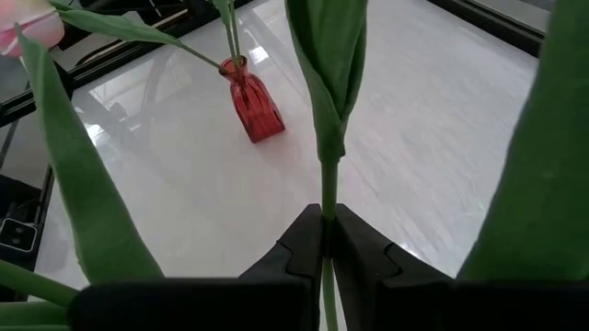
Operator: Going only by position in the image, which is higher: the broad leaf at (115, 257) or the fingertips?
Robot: The fingertips
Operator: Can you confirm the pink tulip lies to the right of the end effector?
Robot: No
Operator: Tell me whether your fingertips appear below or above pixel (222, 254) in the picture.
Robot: Above
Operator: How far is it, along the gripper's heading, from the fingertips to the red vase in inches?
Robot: Approximately 11.8 in
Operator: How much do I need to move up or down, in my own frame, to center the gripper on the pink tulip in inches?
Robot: Up 3.1 in
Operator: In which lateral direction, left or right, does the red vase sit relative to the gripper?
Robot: Left
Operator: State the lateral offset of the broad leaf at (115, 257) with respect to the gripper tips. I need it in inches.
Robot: Left 2.2 in
